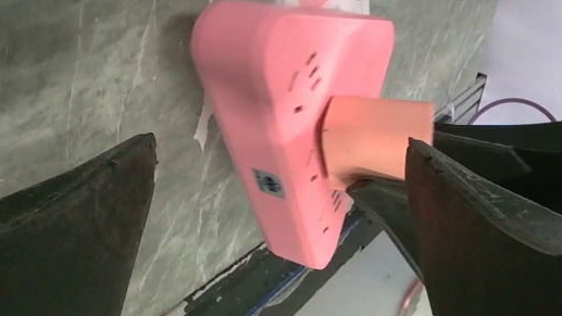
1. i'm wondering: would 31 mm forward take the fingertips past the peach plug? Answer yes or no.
Yes
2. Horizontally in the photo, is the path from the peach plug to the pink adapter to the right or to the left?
Left
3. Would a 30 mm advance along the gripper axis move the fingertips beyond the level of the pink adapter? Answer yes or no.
Yes
